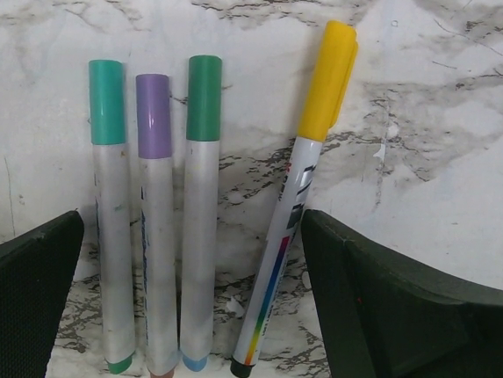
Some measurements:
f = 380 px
If you push the yellow cap at (337, 53) toward the centre of the photo, on which side of it are you, right or left? Answer: Right.
Which object has less sideways clearance from the picture's left border, the yellow cap at (337, 53) or the green cap at (205, 65)? Answer: The green cap.
